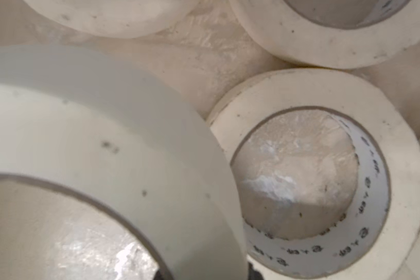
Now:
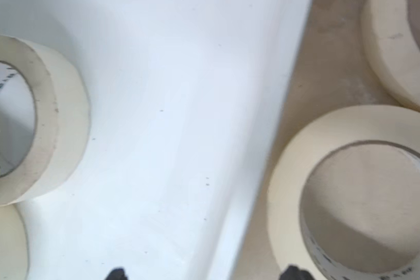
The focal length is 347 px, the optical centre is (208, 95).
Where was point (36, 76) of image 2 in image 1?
out of view
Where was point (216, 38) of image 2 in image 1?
out of view
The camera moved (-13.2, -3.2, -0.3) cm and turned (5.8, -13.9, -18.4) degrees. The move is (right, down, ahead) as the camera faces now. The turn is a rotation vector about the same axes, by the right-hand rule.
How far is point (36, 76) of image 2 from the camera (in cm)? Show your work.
In image 1: out of view, so can't triangulate
Estimated depth ~ 24.7 cm
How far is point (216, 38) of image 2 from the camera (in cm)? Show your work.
In image 1: out of view, so can't triangulate
Estimated depth ~ 25.4 cm
